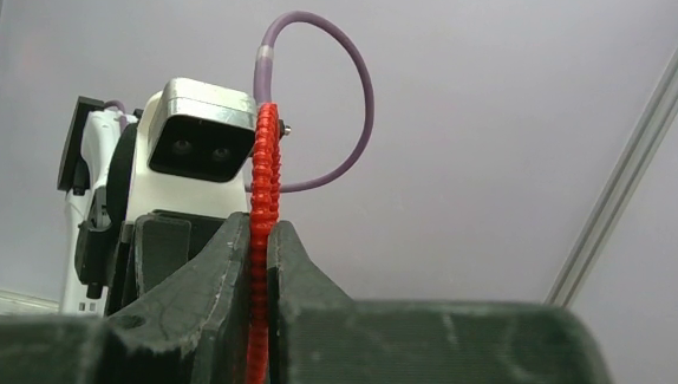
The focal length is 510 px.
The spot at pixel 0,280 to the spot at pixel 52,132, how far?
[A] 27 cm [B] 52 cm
A
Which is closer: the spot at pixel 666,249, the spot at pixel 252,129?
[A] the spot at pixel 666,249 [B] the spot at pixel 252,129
B
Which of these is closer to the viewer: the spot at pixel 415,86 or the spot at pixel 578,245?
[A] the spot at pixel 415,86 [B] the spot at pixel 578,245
A
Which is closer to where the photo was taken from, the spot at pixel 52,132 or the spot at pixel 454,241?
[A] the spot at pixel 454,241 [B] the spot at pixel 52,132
B
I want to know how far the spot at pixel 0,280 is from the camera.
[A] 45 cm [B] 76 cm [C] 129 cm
B
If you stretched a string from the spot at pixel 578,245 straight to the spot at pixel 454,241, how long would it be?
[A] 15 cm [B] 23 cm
B
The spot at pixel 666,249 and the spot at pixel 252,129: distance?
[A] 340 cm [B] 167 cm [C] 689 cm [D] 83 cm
D
